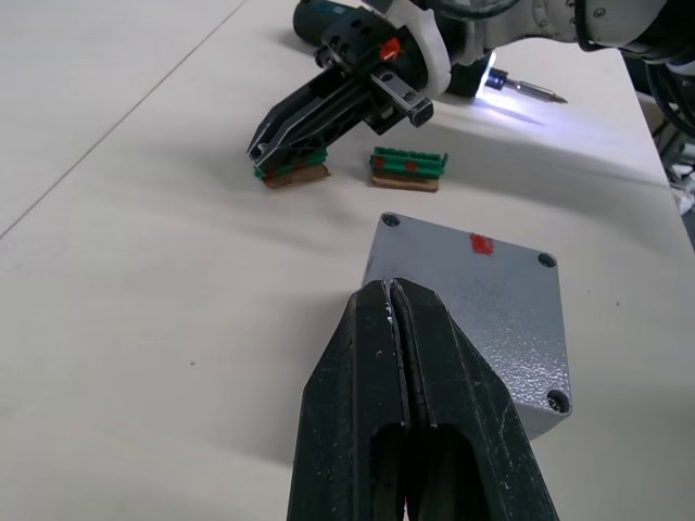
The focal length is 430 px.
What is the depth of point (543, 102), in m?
0.350
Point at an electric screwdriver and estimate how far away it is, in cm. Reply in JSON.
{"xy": [479, 81], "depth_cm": 32.5}
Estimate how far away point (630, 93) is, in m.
0.377
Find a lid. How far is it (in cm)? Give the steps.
Location: (475, 293)
Edges: (396, 213), (569, 373)
Apparent size = √((569 − 396)² + (373 − 213)²) = 236 px
Physical size ≈ 8.5 cm
Depth = focal length × physical size ÷ apparent size = 430 × 8.5 ÷ 236 = 15.5 cm
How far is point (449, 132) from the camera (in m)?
0.304
